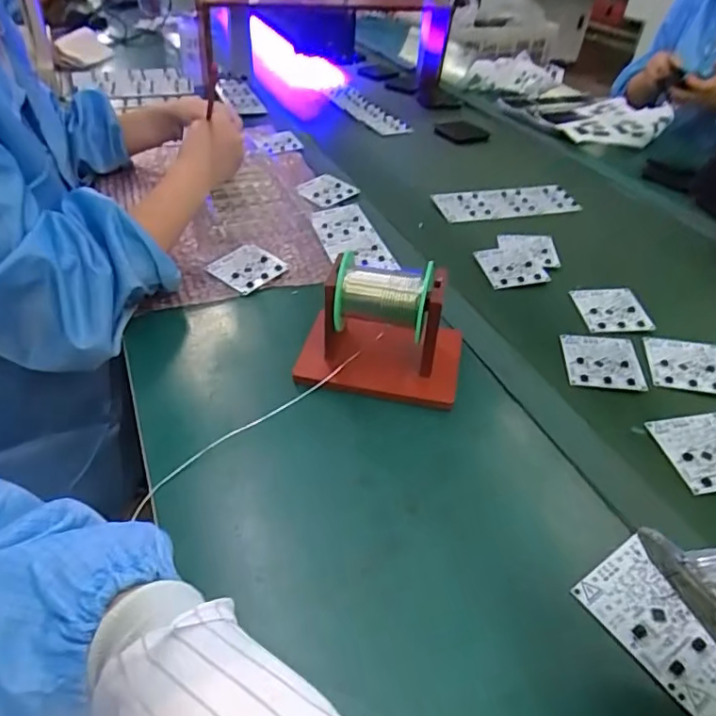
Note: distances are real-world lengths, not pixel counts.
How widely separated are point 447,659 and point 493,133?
0.95m

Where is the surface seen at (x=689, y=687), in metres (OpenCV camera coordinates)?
(0.184, 0.183, 0.307)

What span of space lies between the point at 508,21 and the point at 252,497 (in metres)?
2.13

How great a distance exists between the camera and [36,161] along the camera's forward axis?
20.37 inches

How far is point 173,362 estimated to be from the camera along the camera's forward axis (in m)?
0.51

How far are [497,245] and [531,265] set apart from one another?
2.44 inches

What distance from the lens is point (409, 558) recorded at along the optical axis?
364 millimetres

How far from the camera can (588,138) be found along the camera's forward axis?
1.00 metres

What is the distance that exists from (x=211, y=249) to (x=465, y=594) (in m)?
0.47

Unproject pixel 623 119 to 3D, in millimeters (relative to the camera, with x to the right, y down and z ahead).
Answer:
(502, -452, 1044)

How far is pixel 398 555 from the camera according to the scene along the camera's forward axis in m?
0.36

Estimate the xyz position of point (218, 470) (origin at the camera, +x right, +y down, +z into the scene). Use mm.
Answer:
(-103, 82, 404)

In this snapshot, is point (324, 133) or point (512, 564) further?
point (324, 133)

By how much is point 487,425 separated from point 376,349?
113 millimetres

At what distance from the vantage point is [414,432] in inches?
17.42

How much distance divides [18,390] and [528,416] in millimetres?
561

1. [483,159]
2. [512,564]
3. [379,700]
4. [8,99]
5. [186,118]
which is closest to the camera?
[379,700]

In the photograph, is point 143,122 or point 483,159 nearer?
point 143,122

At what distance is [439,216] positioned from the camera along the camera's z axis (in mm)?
756

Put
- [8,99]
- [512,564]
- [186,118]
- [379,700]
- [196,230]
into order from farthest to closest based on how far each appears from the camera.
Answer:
[186,118]
[196,230]
[8,99]
[512,564]
[379,700]

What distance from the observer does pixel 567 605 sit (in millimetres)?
344

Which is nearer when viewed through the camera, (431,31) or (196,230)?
(196,230)

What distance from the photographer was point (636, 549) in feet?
1.19
